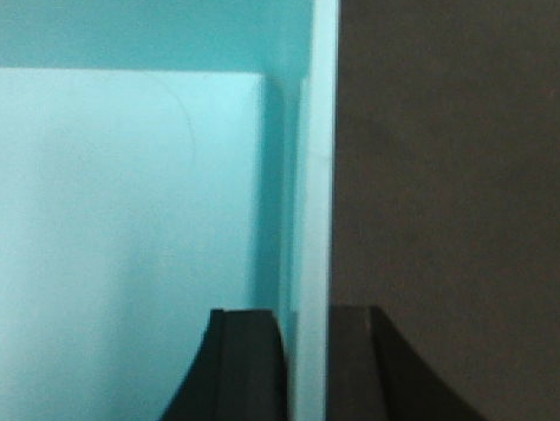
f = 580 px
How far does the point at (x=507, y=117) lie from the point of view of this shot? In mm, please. 610
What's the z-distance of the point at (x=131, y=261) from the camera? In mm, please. 206
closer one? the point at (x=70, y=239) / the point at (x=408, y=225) point at (x=70, y=239)
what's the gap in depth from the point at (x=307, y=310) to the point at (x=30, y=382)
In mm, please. 102
